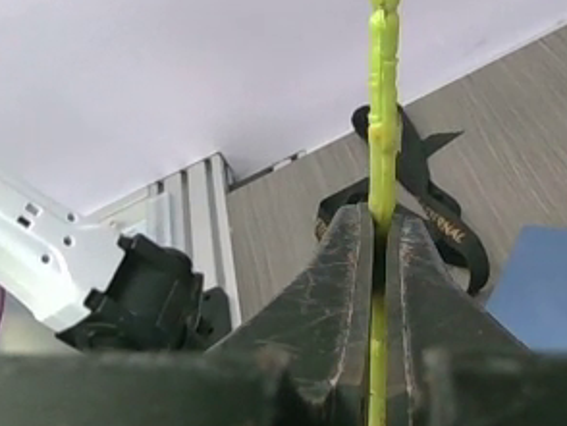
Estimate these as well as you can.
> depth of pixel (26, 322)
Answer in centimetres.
78.7 centimetres.
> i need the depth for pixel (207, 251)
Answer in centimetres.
74.3 centimetres.
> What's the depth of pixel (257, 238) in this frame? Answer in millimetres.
730 millimetres.
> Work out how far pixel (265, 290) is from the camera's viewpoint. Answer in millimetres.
673 millimetres.
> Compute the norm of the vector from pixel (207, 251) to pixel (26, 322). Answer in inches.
7.6 inches.
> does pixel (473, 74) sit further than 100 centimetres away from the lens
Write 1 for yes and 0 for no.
0
